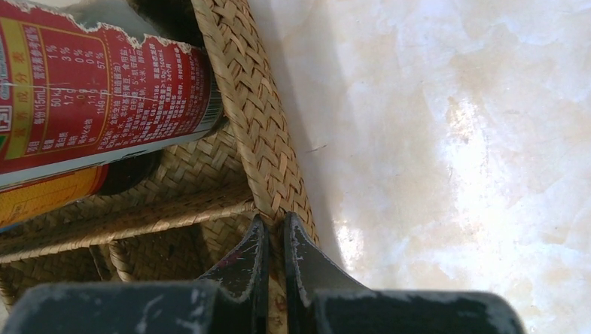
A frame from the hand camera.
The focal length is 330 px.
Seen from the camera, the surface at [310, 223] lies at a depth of 7.0 in.
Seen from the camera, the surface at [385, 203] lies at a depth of 7.1 in.
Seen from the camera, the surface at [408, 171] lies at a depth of 6.9 in.
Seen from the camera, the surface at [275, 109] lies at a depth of 6.4 in.
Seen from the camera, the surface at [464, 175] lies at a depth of 6.7 in.
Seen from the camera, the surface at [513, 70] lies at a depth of 6.1 in.
